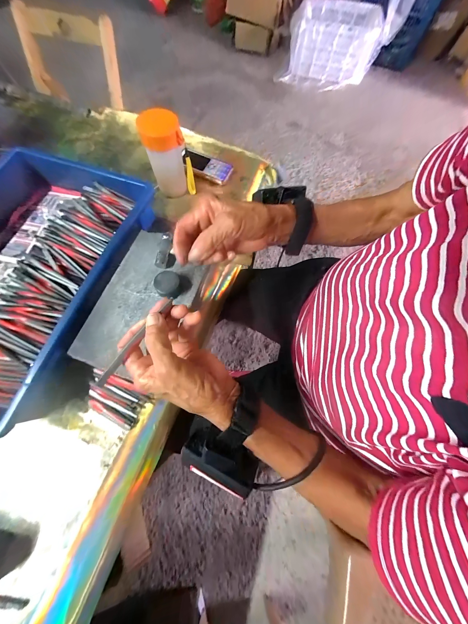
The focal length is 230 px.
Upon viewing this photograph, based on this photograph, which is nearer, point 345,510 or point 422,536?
point 422,536

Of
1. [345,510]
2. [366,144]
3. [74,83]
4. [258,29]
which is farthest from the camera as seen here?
[258,29]

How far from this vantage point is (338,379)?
0.25 m

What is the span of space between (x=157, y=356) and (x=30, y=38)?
4.107ft

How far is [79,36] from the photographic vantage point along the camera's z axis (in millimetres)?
774

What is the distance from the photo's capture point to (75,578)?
278mm

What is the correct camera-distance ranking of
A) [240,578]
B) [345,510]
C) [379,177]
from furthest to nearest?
[379,177]
[240,578]
[345,510]

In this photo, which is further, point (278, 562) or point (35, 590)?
point (278, 562)

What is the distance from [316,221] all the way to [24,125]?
29.53 inches

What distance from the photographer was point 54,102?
21.42 inches

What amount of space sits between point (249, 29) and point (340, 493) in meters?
2.66

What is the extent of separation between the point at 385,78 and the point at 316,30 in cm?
61.5

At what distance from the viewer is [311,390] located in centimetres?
28.7

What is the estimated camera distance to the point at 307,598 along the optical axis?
2.099ft

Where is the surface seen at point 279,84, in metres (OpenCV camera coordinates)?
(0.319, -1.601, 1.586)

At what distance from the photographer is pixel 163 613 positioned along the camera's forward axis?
59.9cm

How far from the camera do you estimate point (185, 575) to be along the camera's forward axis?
2.178 ft

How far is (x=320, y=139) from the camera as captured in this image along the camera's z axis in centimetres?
139.0

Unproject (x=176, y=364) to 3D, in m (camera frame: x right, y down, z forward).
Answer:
(-0.048, 0.044, 0.186)

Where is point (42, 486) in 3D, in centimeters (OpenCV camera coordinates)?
(-26.2, 23.8, 30.8)

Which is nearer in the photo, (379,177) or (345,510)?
(345,510)

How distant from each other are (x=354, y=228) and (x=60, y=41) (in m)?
1.22

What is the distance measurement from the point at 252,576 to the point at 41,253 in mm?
1009
